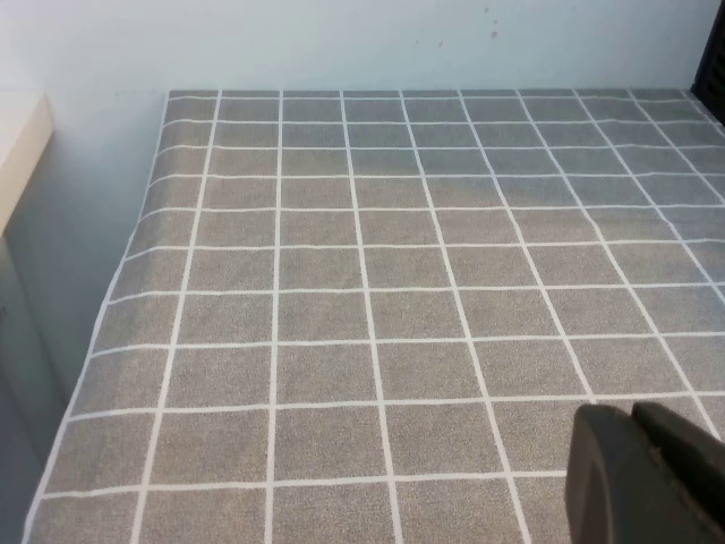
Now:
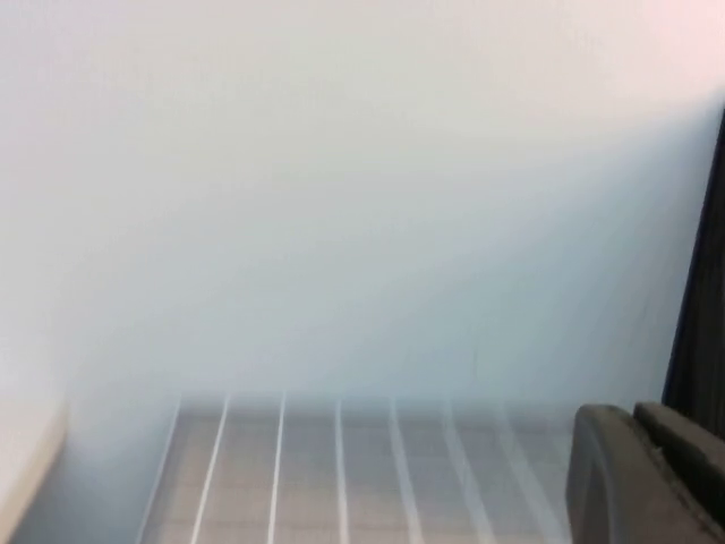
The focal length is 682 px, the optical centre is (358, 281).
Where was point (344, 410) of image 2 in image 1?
[346, 102]
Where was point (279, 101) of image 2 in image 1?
out of view
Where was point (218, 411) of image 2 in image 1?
[210, 105]
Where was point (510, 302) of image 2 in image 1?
out of view
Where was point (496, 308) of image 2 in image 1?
out of view
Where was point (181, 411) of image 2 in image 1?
[171, 106]
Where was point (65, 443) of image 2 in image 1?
[53, 136]
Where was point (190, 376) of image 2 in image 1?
[175, 62]
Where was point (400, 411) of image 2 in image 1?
[406, 102]
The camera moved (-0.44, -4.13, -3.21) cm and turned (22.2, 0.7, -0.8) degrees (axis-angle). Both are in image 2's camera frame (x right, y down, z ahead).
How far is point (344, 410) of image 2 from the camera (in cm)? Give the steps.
In image 1: (346, 102)
Lens distortion: small
With the camera's turn undone = (346, 102) rotated by (-22.2, -0.7, 0.8) degrees = (339, 370)
Disparity in y = 370 − 410 = -40 px
Pixels from centre = 370 − 281 = 89 px
Depth = (focal length × move down − pixels from centre × move ahead) / disparity = (682 × (-4.13) − 89 × (-3.21)) / (-40) = (-2816.66 − (-285.69)) / (-40) = -2530.97 / (-40) = 63.3 cm
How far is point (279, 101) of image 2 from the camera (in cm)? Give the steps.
In image 1: out of view, so can't triangulate
Estimated depth ≈ 54.5 cm
